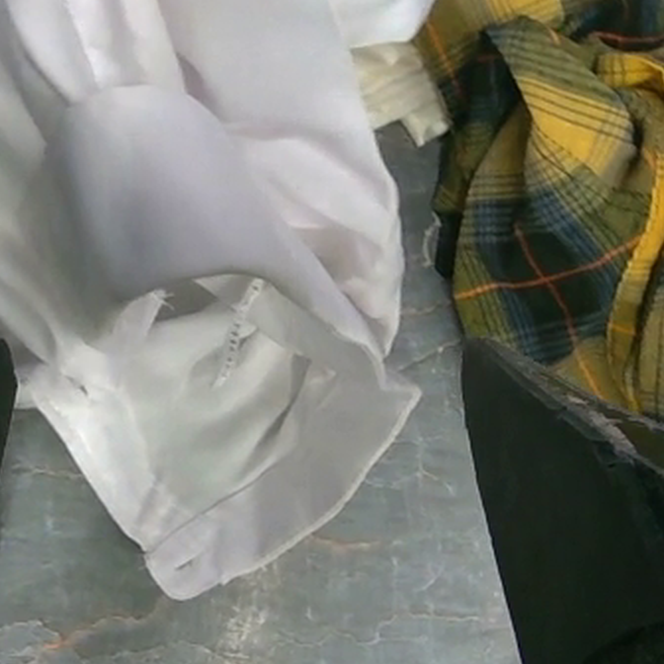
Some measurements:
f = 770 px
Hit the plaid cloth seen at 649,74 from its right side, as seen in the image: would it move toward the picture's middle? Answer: yes
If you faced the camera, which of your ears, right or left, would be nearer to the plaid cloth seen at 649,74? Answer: left
